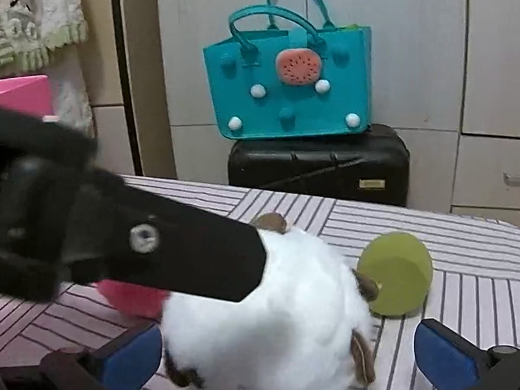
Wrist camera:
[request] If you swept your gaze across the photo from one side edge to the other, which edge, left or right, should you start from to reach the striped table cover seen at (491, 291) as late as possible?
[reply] left
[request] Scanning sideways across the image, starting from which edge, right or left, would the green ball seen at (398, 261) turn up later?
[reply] left
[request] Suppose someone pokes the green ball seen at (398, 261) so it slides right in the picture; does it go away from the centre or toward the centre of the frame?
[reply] away from the centre
